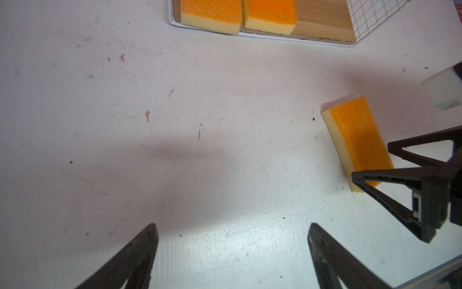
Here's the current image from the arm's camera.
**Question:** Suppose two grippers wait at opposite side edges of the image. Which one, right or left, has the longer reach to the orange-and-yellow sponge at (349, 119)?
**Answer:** Left.

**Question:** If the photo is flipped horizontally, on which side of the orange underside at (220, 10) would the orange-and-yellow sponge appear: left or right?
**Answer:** Left.

